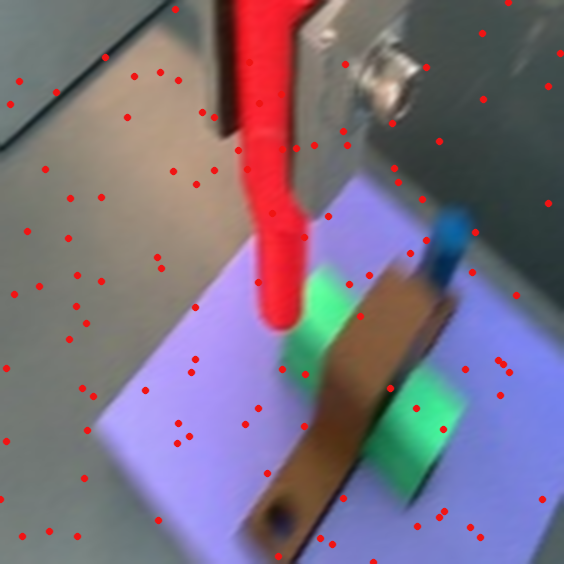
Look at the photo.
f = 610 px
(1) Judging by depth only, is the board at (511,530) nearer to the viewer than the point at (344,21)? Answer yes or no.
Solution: No
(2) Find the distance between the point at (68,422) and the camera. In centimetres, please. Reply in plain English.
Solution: Maybe 42.1 centimeters.
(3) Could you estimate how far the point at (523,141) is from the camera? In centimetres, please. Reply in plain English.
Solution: About 43.7 centimeters from the camera.
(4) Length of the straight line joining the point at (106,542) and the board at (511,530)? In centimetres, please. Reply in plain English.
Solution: Just about 24.8 centimeters.
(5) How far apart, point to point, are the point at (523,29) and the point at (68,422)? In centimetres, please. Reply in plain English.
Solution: About 36.7 centimeters.
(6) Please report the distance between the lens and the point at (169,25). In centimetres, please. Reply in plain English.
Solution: I'd estimate 58.5 centimeters.
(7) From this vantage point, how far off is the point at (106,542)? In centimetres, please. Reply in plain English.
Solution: The point at (106,542) sits about 39.1 centimeters away.
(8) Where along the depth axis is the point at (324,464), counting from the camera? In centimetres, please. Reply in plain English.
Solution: 35.5 centimeters or so.
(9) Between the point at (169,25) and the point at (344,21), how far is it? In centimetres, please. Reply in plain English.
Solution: My estimate is 50.9 centimeters.
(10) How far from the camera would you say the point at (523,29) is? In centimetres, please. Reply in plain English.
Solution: I'd say 40.2 centimeters.
